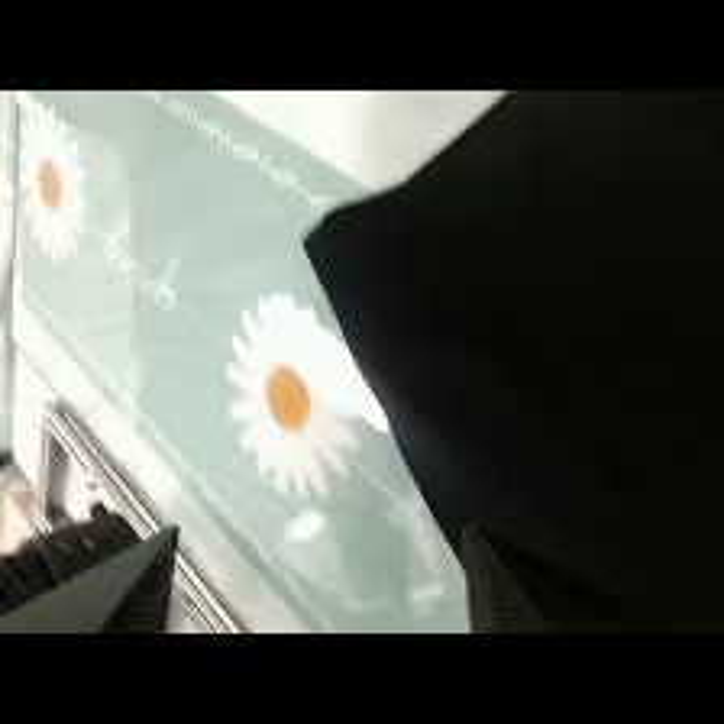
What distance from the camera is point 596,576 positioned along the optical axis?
0.31 m

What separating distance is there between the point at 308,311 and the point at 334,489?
0.10 metres

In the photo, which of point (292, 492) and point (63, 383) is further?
point (63, 383)

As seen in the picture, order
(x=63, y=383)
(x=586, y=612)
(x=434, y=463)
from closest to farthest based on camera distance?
(x=586, y=612) → (x=434, y=463) → (x=63, y=383)

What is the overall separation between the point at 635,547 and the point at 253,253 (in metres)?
0.26

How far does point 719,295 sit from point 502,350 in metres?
0.09

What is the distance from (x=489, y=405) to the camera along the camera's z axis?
32.8 cm

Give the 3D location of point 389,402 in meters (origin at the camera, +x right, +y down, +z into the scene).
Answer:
(0.038, 0.000, 0.374)

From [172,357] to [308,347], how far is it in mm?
155

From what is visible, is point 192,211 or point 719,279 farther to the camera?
point 192,211

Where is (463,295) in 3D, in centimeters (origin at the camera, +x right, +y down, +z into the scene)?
(6.6, -4.7, 32.5)

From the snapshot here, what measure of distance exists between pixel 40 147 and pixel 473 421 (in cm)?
47.6

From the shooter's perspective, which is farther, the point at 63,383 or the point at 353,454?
the point at 63,383

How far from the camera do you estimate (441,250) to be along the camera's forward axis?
32.9 cm

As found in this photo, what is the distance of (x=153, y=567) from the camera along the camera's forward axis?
0.17m

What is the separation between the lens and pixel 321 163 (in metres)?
0.38

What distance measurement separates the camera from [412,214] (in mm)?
338

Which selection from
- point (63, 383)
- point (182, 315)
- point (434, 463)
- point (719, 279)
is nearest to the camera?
point (719, 279)

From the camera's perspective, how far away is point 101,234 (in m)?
0.58

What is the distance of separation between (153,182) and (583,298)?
324 mm

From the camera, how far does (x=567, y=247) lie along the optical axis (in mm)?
284

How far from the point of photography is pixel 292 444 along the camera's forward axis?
453 millimetres

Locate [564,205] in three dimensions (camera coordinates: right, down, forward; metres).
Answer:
(0.095, -0.075, 0.282)
